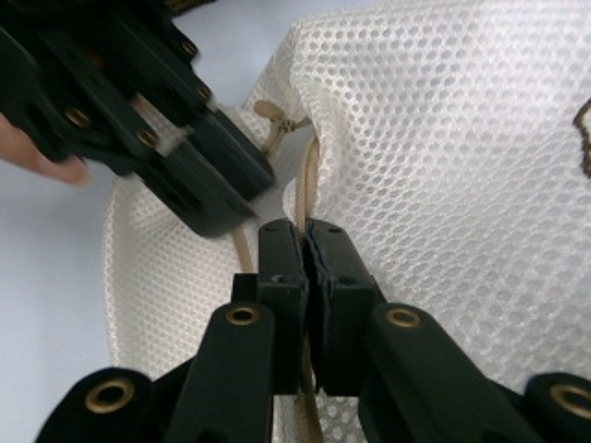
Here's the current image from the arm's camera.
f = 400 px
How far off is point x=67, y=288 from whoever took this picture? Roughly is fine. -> 208 millimetres
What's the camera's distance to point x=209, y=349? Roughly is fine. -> 62 millimetres
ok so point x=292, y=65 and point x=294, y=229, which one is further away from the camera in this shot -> point x=292, y=65
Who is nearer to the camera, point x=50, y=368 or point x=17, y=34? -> point x=17, y=34
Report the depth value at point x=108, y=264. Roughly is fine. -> 194 millimetres
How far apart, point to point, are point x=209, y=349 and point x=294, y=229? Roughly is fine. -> 50 millimetres
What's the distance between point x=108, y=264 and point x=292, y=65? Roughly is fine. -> 131 millimetres
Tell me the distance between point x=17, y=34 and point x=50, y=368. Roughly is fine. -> 159 millimetres
